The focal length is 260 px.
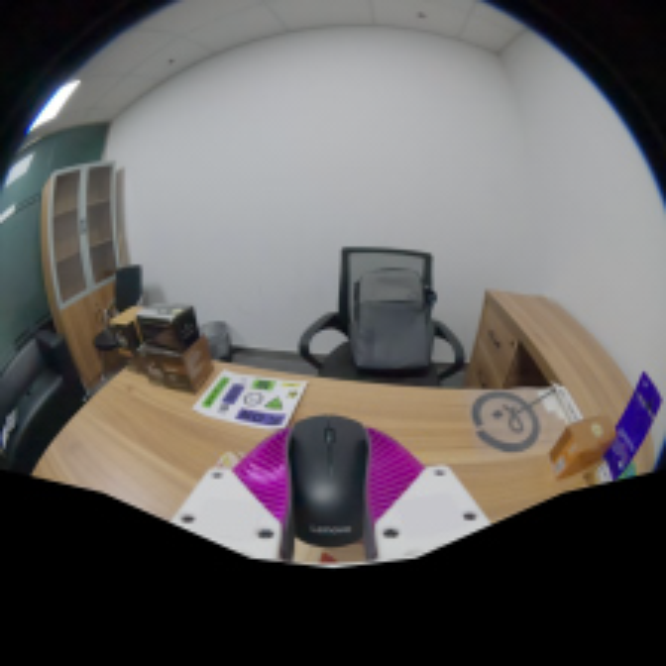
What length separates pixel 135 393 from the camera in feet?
1.496

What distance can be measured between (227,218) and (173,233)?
53.0cm

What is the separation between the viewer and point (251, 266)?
65.18 inches

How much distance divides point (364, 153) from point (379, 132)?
16.6 centimetres

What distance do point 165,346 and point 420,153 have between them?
1.502m

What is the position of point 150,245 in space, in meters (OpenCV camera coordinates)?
(-1.549, -0.730, 1.698)

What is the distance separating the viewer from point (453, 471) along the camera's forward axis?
1.056 ft

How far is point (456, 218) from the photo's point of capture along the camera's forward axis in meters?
1.284

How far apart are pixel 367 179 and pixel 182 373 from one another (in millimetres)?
1351

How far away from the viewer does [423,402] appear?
1.530 ft

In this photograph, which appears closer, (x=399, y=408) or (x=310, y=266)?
(x=399, y=408)

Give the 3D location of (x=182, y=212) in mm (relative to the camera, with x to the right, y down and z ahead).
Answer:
(-1114, -881, 1538)

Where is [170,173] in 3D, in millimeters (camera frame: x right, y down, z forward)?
(-1234, -1198, 1393)

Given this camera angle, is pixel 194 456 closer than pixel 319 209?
Yes

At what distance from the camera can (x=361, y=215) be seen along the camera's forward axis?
54.84 inches

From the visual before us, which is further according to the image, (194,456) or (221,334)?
(221,334)

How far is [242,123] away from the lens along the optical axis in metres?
1.185

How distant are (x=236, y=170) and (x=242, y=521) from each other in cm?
180.1

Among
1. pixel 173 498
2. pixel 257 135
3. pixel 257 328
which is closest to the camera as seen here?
pixel 173 498

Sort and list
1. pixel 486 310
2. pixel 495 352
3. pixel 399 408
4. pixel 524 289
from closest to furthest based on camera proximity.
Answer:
pixel 399 408, pixel 495 352, pixel 486 310, pixel 524 289

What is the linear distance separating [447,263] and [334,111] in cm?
114.8

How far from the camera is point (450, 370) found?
0.933m

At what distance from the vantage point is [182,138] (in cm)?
124.6
